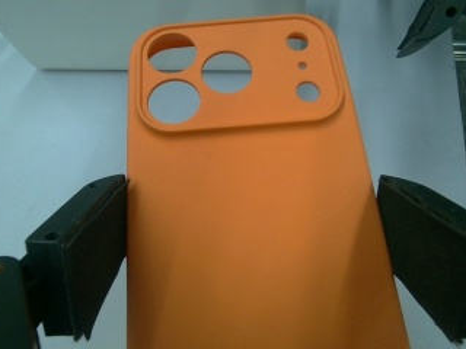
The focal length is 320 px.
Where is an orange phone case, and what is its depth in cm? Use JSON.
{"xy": [258, 265], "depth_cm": 8.1}
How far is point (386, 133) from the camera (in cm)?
21.0
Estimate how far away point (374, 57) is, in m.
0.24
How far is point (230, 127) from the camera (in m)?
0.09
